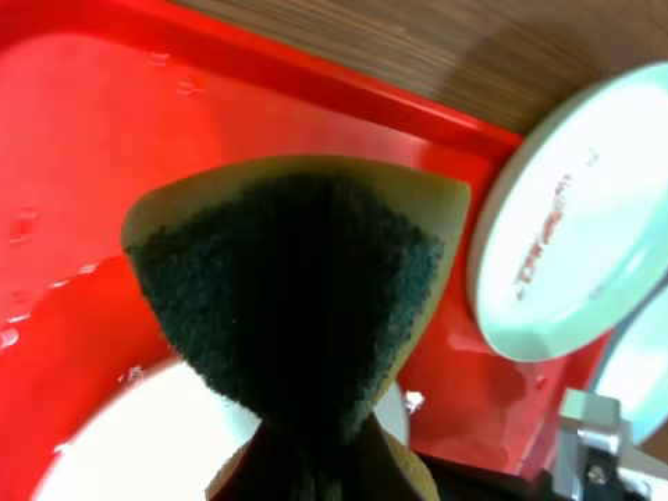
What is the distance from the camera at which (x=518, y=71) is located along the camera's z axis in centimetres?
23.5

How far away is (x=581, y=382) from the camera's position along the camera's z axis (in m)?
0.35

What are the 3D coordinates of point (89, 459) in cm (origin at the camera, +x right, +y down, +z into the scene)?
(-10.1, 8.7, 18.3)

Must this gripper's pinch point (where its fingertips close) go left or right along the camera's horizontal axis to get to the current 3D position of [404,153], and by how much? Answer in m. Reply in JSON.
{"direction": "right", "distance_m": 0.037}

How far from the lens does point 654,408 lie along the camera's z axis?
0.43 metres

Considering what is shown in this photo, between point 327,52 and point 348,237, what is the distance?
5.54 inches

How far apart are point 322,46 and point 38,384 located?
0.579ft

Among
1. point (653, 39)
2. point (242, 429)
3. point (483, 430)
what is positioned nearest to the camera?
point (242, 429)

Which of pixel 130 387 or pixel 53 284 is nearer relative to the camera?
pixel 53 284

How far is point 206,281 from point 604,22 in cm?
28.2

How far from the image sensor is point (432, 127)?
0.21 m

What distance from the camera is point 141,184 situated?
6.60 inches

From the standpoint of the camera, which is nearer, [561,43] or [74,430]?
[74,430]

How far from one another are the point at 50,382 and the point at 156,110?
0.12 meters

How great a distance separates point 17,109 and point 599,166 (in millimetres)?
281

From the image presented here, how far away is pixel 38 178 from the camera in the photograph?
15.2cm

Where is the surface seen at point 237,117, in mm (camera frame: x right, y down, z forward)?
(-38, -52, 175)

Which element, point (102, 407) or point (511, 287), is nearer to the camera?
point (102, 407)

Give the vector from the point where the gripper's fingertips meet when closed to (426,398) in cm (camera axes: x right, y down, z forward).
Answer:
(6.2, 6.0, 19.1)

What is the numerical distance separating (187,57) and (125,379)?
13.3 centimetres

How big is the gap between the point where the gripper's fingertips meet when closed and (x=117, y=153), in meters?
0.12

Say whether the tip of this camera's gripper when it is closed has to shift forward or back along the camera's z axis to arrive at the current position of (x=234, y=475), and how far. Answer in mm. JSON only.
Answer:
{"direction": "back", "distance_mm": 30}

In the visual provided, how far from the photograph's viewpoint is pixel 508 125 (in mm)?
243

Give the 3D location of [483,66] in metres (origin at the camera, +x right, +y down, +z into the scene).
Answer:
(0.074, -0.091, 0.224)

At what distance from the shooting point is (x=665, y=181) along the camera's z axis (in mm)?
287

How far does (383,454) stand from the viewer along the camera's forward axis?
0.227ft

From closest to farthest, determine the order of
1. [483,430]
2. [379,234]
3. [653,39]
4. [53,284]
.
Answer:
[379,234] → [53,284] → [653,39] → [483,430]
